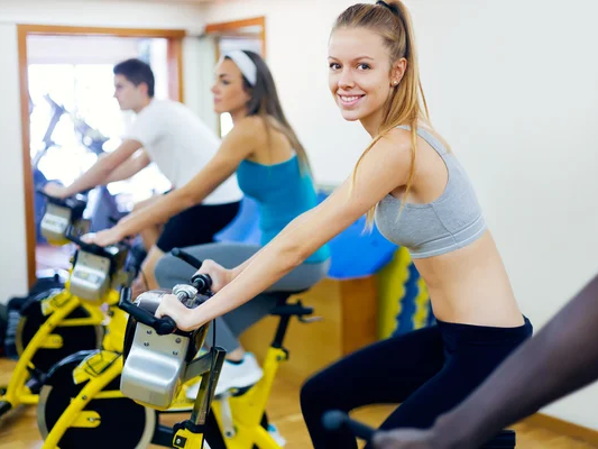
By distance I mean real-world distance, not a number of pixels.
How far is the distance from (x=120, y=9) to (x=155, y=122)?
2.08 m

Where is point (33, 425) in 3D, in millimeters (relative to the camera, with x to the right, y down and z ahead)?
(-1140, 863, 3399)

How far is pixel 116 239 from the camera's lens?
8.83ft

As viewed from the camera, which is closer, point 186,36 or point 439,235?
point 439,235

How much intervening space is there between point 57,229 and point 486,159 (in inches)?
73.3

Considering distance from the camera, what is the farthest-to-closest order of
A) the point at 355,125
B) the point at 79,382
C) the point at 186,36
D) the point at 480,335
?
the point at 186,36
the point at 355,125
the point at 79,382
the point at 480,335

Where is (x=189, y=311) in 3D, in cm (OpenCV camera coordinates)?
(-22, 18, 160)

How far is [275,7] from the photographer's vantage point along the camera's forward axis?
4.88 meters

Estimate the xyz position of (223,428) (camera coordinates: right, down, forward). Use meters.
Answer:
(-0.24, 0.66, 2.56)

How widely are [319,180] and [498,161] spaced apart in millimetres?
1363

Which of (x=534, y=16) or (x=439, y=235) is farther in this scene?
(x=534, y=16)

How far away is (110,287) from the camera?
292 centimetres

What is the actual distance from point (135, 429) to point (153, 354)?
0.98 meters

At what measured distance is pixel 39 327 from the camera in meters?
3.65

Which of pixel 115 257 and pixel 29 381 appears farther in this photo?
pixel 29 381

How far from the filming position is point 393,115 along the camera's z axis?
1.66 m

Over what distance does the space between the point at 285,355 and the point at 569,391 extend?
179 centimetres

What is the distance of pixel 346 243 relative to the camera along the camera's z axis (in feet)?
12.9

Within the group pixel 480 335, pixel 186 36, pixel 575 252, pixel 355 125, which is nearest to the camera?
pixel 480 335

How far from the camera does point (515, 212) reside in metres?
3.41

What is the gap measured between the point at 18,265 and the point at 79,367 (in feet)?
8.74

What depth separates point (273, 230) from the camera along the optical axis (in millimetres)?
2755

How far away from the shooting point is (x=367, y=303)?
12.8 feet
